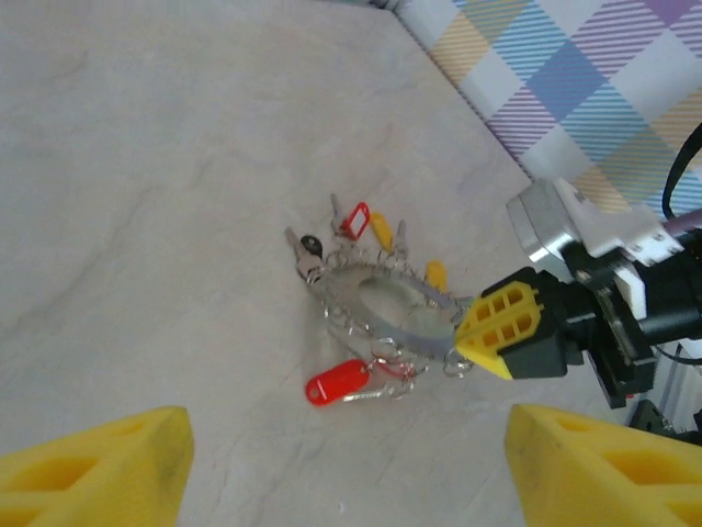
What would you say the width of the red tag seen at (347,378) is?
[a] 4.2 cm [b] 2.0 cm
Answer:
[b]
What's your best estimate of how long the red tag seen at (347,378) is?
[a] 4.9 cm [b] 9.9 cm [c] 20.2 cm
Answer:
[a]
Is the silver key seen at (308,262) nearer to the camera than the red tag seen at (347,378), or the other way round?
[a] the red tag [b] the silver key
Answer:
[a]
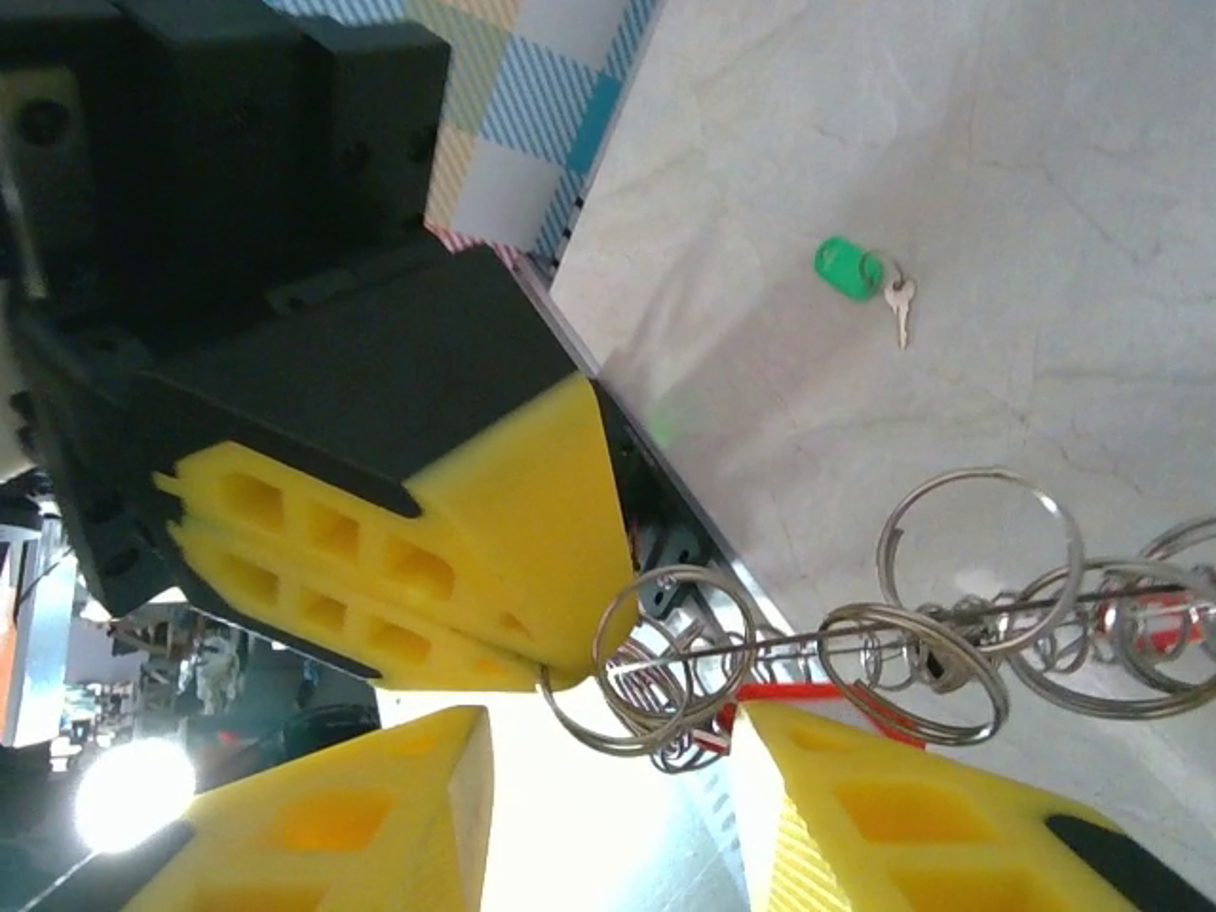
What would you say the width of the green tag seen at (842,265) is?
Answer:
2.3 cm
